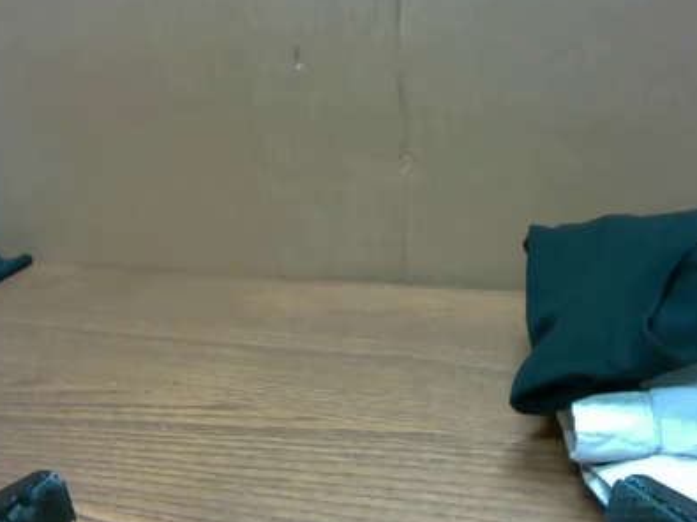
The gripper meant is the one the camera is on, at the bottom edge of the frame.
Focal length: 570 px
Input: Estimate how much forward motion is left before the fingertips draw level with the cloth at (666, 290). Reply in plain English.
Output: Something like 233 millimetres.
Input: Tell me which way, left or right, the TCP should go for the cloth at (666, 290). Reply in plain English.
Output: Pretty sure it's right.
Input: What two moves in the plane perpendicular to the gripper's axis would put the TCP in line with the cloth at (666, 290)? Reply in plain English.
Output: Shift 190 millimetres right and 65 millimetres down.
